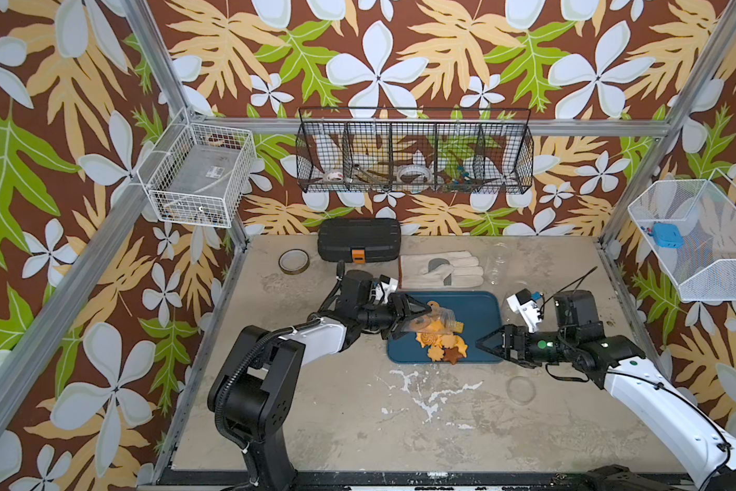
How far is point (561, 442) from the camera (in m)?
0.847
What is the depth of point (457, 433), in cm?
86.0
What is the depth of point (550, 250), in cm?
121.9
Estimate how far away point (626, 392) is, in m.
0.541
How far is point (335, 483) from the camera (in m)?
0.802
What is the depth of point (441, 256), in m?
1.178
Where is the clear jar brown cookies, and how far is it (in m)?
(497, 268), 1.115 m
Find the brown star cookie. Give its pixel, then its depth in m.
(451, 354), 0.954 m
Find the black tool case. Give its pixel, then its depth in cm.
(353, 241), 115.6 cm
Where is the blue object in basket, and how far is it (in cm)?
(666, 235), 87.8 cm
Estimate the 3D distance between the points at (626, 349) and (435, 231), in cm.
76.4
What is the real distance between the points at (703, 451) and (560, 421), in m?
0.455
